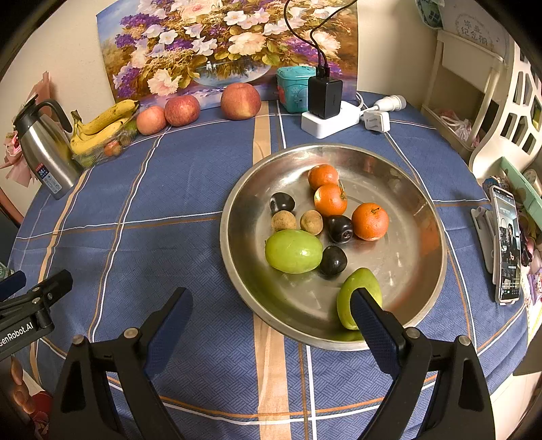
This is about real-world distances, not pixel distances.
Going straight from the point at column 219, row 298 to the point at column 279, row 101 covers 41.1 cm.
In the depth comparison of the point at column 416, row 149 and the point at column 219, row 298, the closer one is the point at column 219, row 298.
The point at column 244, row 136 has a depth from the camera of 30.9 cm.
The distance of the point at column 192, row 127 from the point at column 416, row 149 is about 42.8 cm.
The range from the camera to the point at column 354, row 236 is 20.9 cm.
